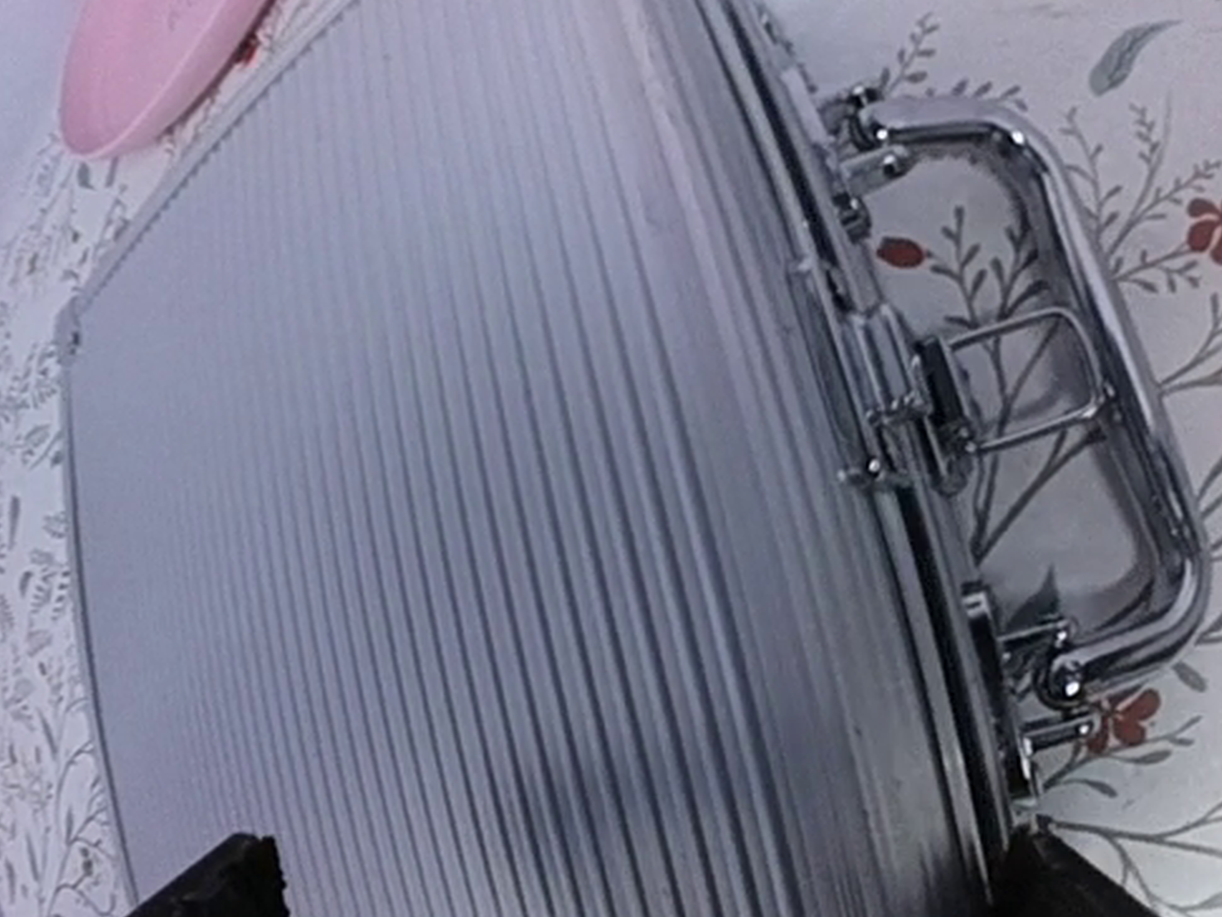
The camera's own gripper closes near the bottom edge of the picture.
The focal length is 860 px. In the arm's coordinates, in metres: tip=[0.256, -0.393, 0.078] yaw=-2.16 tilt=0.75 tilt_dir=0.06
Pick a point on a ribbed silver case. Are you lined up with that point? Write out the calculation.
Ribbed silver case: pixel (495, 522)
Going straight down, the gripper lands at: (650, 887)
Offset right in the picture: about -0.023 m
Offset up in the picture: about 0.046 m
Picture right, in the arm's axes = (cos(yaw), sin(yaw)) = (cos(-2.16), sin(-2.16)) = (-0.556, -0.831)
Picture up, in the arm's axes = (-sin(yaw), cos(yaw)) = (0.831, -0.556)
Move = offset right * picture right + offset up * picture up = -0.023 * (-0.556, -0.831) + 0.046 * (0.831, -0.556) = (0.051, -0.006) m
Target = tip + move = (0.256, -0.393) + (0.051, -0.006) = (0.307, -0.399) m
Length of the move = sqrt(0.051^2 + (-0.006)^2) = 0.051 m
Lined up (within 0.02 m)? 0.051 >= 0.02, so no
